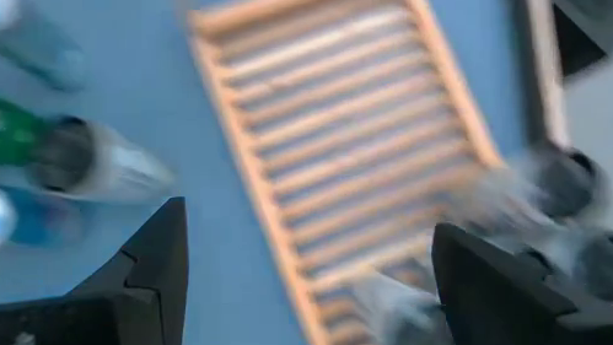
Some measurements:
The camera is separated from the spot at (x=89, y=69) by 42 cm.
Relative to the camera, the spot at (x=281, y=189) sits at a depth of 41 cm.
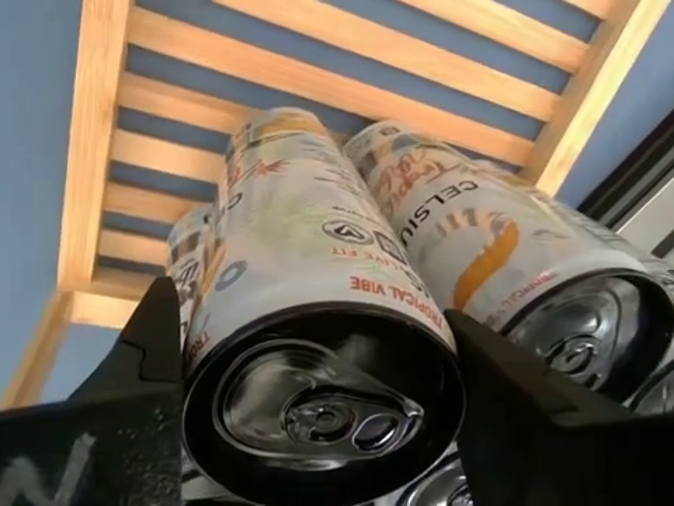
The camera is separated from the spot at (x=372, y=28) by 21 cm.
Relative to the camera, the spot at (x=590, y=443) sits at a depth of 6 cm.
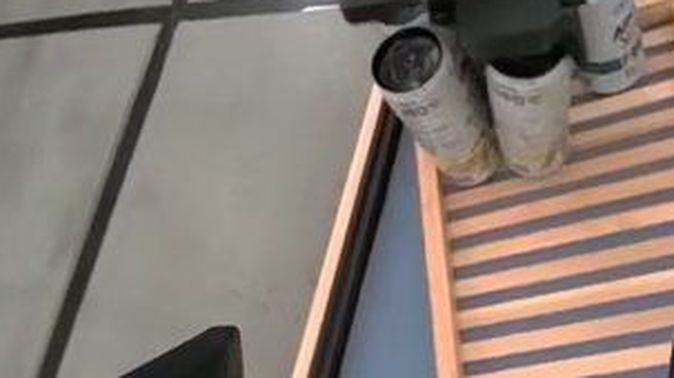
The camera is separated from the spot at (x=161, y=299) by 191 cm.
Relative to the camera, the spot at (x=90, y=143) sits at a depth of 234 cm.
